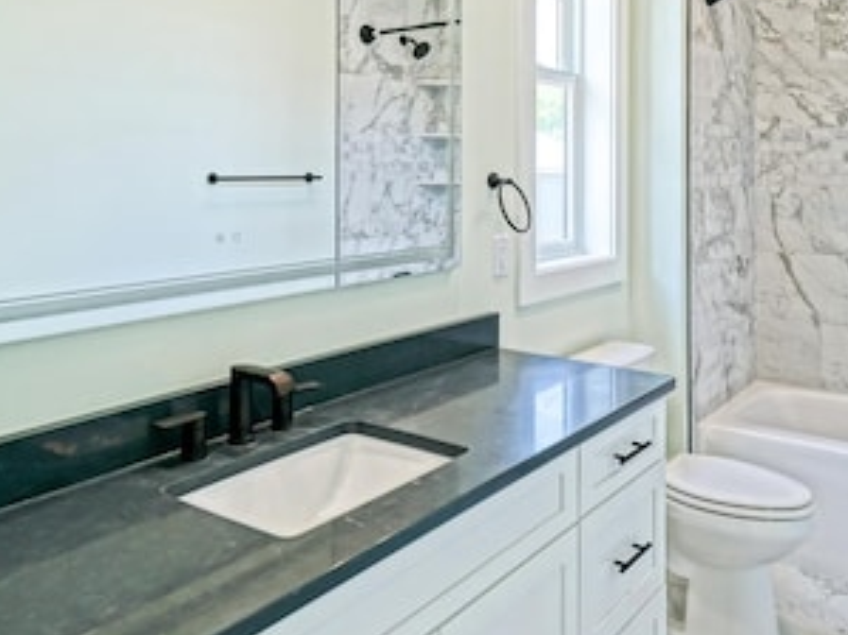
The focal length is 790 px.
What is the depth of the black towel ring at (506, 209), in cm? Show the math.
Endpoints: (495, 171), (524, 234)
True size ≈ 19.9 cm
Size in pixels = sqrt((524 - 495)^2 + (234 - 171)^2) = 69 px
Depth = focal length * true size / size in pixels = 790 * 19.9 / 69 = 227.8 cm
